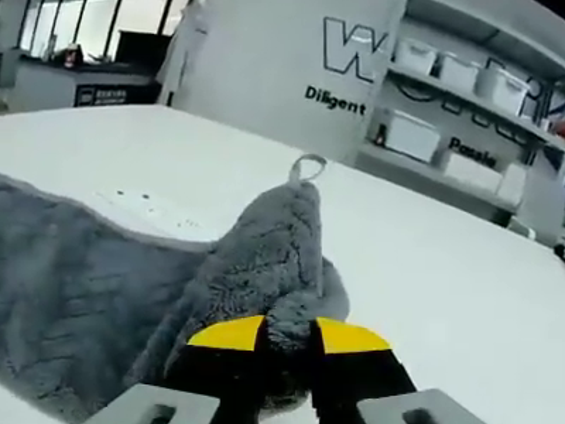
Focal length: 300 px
Does the spot at pixel [339, 77] appear closer to the camera than the spot at pixel [502, 191] in this picture?
A. No
B. Yes
Answer: A.
Estimate the distance between the camera and the spot at pixel [175, 204].
A. 0.7ft
B. 1.2ft
Answer: B.
Depth difference? the spot at pixel [206, 14] vs. the spot at pixel [219, 202].
A. 5.8ft
B. 12.3ft
C. 26.2ft
D. 2.7ft
Answer: A.
Estimate the camera's range to the spot at pixel [496, 61].
A. 26.0ft
B. 2.8ft
C. 5.8ft
D. 12.3ft
Answer: C.
From where this photo was taken, how far away is the spot at pixel [519, 304]?
A. 1.1ft
B. 1.6ft
Answer: A.
how far is it the spot at pixel [206, 14] to the spot at pixel [496, 61]
A. 2.0ft
B. 1.0ft
C. 8.4ft
D. 4.1ft
Answer: C.
